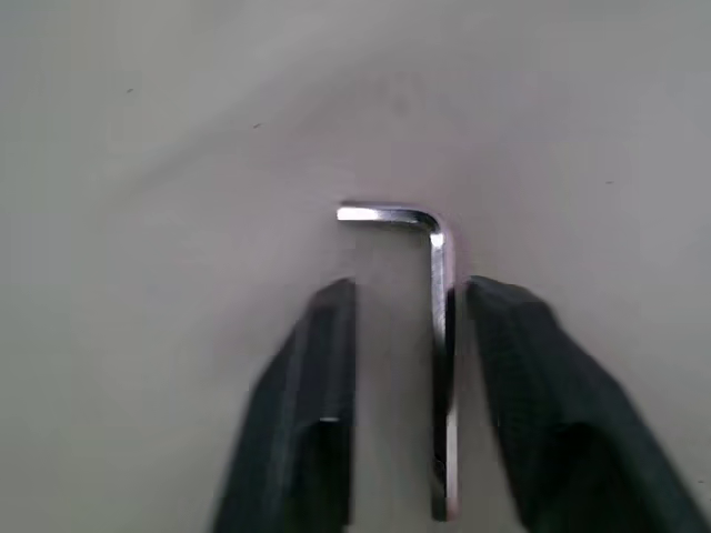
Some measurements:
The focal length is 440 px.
Question: I'd like the distance from the camera to the surface at 360,146.
Answer: Looks like 11.5 cm.

Question: Compute the norm of the vector from the hex key at 439,334 to the surface at 438,496.
Answer: Approximately 3.4 cm.

Question: How far away from the viewer does the hex key at 439,334 sit?
Answer: Around 9.1 cm.

Question: Between the surface at 407,134 and the surface at 216,126, what's the distance?
Answer: ~5.2 cm

Question: what depth is the surface at 459,347 at
Answer: Depth: 9.2 cm.

Question: Tell which is farther away: the surface at 216,126 or the surface at 438,496.
Answer: My answer is the surface at 216,126.

Question: What's the camera's distance to the surface at 459,400?
Answer: Close to 9.9 cm.

